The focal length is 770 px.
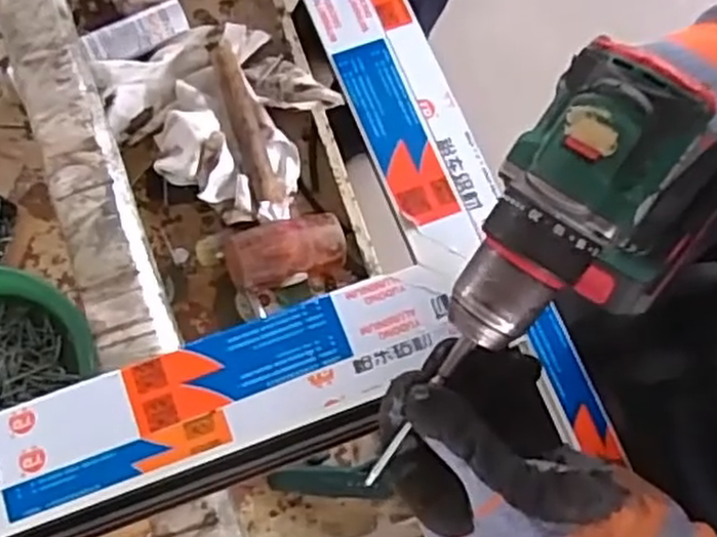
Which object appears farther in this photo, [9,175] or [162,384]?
[9,175]

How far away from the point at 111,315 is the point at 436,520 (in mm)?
339

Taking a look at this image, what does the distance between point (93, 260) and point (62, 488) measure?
0.617ft

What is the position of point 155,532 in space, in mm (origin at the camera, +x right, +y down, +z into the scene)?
(-151, 194, 557)

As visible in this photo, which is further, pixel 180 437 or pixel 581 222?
pixel 180 437

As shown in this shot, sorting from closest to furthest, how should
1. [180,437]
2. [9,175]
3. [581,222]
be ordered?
[581,222] → [180,437] → [9,175]

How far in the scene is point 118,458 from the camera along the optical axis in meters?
0.505

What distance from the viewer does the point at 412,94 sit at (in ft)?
1.976

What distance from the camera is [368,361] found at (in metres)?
0.539

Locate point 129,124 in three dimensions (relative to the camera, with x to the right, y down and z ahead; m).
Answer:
(-0.269, -0.168, 0.865)

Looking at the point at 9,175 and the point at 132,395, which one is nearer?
the point at 132,395

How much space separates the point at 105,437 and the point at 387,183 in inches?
10.68

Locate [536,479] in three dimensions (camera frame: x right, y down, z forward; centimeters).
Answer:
(7.4, 9.0, 33.8)

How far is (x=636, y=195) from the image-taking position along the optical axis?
315 mm

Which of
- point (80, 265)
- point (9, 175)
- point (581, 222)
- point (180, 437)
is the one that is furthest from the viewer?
point (9, 175)

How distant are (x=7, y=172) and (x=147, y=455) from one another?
1.636 feet

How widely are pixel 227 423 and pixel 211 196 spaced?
1.239ft

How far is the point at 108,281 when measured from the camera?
1.961ft

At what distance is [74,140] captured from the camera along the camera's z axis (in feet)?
2.076

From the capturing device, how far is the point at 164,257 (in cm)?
85.2

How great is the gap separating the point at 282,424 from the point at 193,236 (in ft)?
1.288

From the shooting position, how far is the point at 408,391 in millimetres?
353

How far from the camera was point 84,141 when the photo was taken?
0.634 metres
